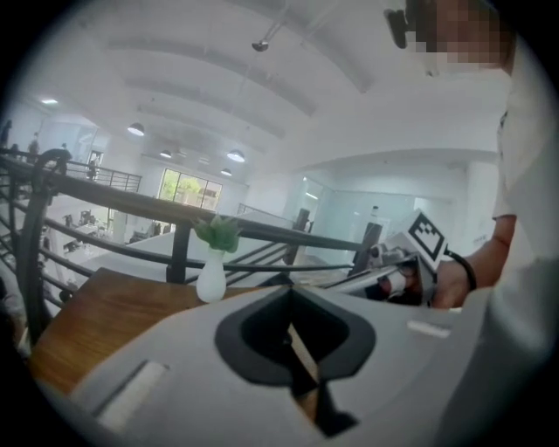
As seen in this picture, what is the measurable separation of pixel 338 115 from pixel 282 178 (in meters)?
2.392

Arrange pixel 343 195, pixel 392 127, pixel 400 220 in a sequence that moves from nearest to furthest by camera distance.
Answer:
pixel 392 127, pixel 400 220, pixel 343 195

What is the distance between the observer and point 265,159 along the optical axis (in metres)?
5.042

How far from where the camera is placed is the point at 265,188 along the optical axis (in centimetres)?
505.8

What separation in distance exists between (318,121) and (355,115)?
1093 mm

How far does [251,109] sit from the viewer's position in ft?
10.067

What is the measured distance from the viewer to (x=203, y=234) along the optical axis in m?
0.357

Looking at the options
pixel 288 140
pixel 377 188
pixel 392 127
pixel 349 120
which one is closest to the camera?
pixel 392 127

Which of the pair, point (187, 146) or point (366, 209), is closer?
point (366, 209)

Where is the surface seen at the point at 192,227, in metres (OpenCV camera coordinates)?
(-0.383, 0.020, 0.474)

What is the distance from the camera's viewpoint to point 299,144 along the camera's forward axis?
3.105m

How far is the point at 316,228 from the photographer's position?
4562mm

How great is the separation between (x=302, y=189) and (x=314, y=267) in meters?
3.364

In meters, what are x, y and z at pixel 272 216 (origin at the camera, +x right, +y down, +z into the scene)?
(-0.272, -0.123, 2.447)

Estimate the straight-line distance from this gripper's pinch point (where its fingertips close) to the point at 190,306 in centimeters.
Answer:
46.6

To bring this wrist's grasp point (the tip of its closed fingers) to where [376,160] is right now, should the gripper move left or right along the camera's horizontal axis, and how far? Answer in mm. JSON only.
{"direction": "right", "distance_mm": 1292}

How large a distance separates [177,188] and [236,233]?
7.249 meters

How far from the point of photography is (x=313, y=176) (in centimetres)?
397.9

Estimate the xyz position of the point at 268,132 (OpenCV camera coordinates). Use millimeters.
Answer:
(-586, -2927, 3777)

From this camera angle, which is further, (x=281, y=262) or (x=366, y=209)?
(x=366, y=209)

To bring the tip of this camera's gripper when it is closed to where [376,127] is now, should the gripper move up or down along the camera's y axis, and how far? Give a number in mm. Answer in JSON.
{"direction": "up", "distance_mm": 1440}

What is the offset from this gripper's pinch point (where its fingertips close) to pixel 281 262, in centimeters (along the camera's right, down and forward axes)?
(-11.5, 79.7, 264.9)

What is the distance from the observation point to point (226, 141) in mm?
4768

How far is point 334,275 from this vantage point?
3232mm

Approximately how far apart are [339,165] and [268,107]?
263.9 cm

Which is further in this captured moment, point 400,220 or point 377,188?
point 377,188

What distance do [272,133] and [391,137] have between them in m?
3.663
